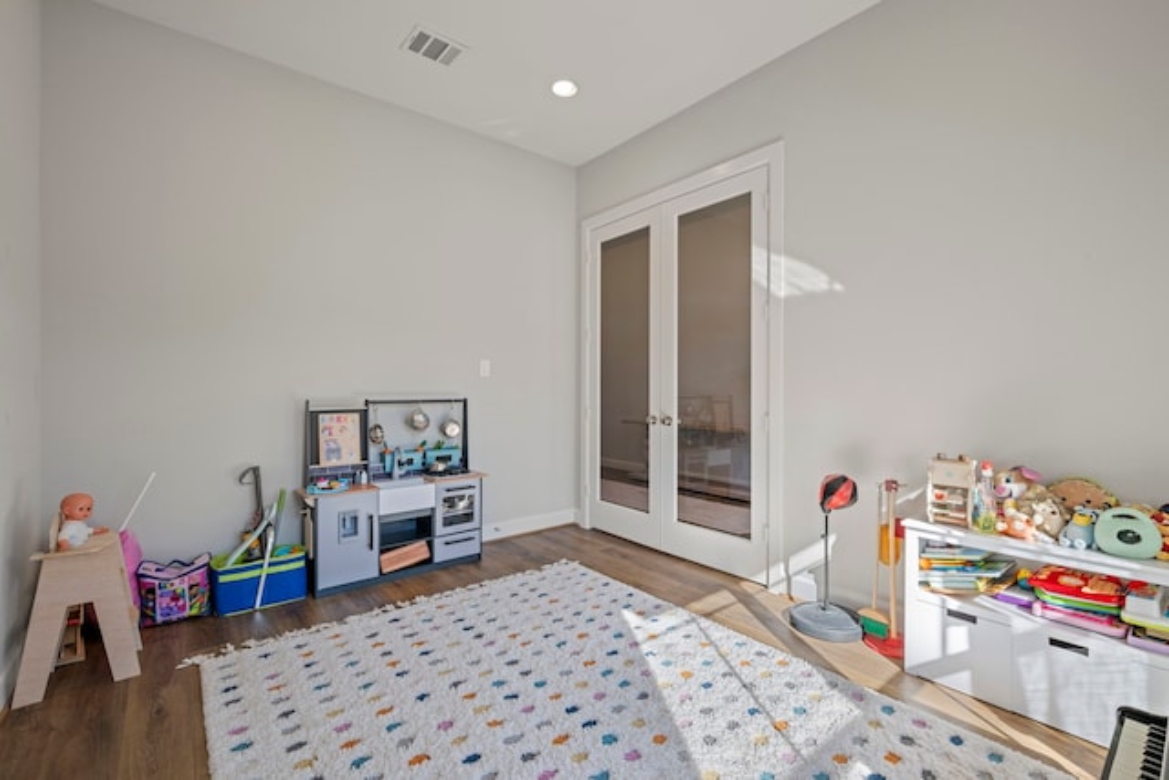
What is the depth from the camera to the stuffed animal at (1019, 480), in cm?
204.9
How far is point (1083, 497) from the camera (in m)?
1.914
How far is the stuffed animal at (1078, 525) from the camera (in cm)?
181.6
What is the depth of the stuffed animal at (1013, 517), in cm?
196.3
